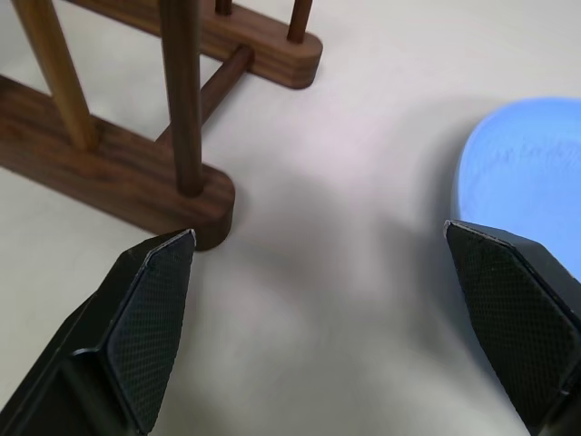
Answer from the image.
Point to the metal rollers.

I don't see any metal rollers in this image.

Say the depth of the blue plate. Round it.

17 centimeters or so.

